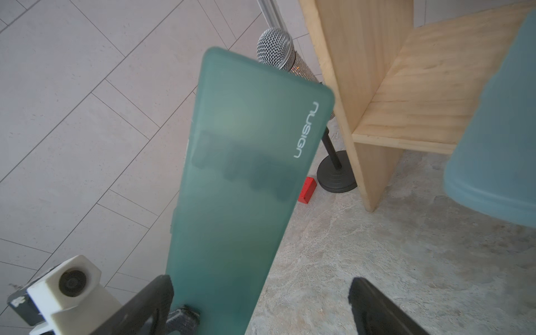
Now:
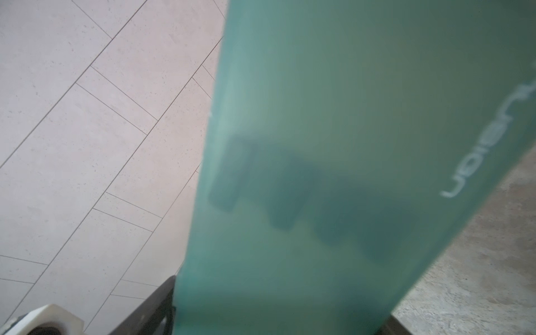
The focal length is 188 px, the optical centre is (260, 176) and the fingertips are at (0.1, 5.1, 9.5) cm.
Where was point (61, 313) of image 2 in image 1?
[86, 262]
